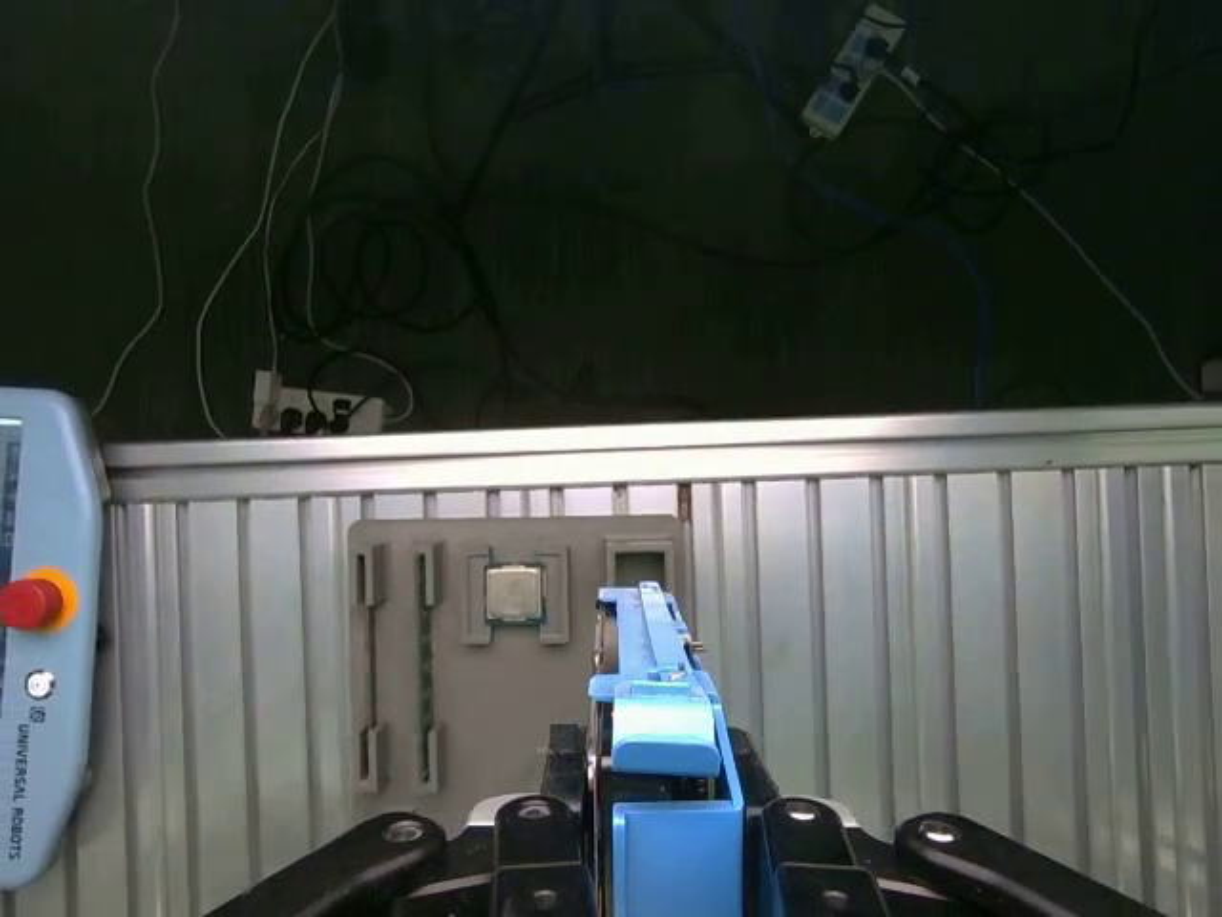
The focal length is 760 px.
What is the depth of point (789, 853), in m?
0.099
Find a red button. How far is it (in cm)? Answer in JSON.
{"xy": [31, 602], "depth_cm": 42.4}
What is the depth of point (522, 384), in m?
1.322
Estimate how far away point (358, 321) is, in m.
1.330
